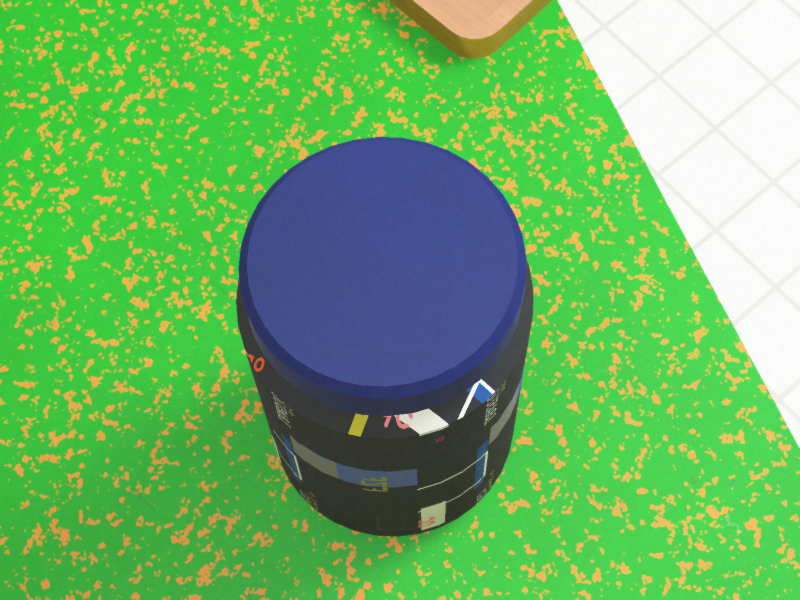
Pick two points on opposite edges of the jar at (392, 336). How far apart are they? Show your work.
True size: about 6.5 cm
Endpoints: (238, 326), (527, 346)
Size in pixels = sqrt((527 - 238)^2 + (346 - 326)^2) = 290 px
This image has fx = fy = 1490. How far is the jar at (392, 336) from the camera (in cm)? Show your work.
Depth = focal length * true size / size in pixels = 1490 * 6.5 / 290 = 33.4 cm
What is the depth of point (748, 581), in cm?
40.1
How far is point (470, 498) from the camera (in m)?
0.393
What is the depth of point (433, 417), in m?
0.322
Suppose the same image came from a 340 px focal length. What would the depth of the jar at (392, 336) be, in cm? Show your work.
Depth = focal length * true size / size in pixels = 340 * 6.5 / 290 = 7.6 cm
